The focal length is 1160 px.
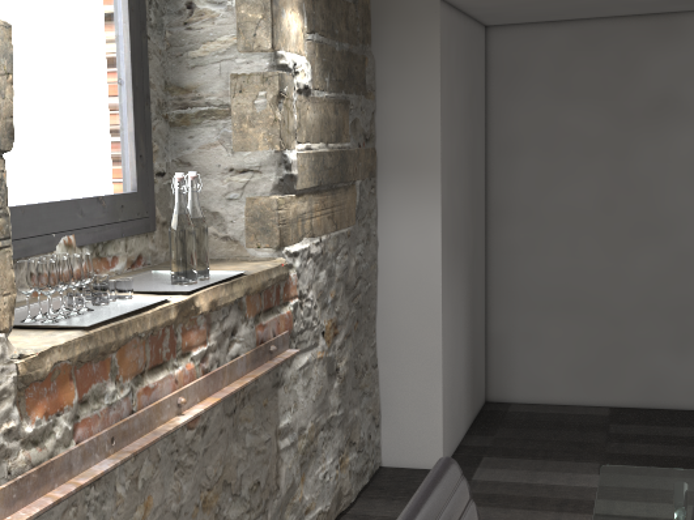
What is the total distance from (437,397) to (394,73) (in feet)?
4.60

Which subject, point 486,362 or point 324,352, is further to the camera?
point 486,362

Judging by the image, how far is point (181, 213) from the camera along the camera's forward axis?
3103 millimetres

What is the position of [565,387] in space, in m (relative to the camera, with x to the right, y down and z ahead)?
(1.17, 0.69, 6.29)

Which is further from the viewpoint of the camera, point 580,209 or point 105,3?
point 580,209

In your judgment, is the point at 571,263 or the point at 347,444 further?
the point at 571,263

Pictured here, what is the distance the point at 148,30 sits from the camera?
11.9 ft

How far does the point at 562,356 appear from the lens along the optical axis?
6272 millimetres

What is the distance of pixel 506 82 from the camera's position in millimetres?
6201

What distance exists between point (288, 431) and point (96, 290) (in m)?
1.24

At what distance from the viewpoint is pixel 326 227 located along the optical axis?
4.26m

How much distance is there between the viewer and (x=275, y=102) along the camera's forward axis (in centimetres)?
372

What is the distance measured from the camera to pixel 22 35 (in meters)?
2.94

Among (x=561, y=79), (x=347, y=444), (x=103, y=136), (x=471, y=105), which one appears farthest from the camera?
(x=561, y=79)

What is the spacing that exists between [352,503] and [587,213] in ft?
7.61

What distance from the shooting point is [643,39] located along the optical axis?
601cm

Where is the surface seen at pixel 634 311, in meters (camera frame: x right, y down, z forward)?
(1.50, 0.27, 6.16)

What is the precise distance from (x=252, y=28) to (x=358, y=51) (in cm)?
112

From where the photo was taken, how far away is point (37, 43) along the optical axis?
3006 mm

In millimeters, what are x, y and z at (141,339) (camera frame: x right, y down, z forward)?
(-474, 182, 2649)

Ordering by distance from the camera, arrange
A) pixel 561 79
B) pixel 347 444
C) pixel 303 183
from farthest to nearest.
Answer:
pixel 561 79
pixel 347 444
pixel 303 183

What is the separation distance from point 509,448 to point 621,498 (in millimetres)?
3075

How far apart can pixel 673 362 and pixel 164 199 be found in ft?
11.1
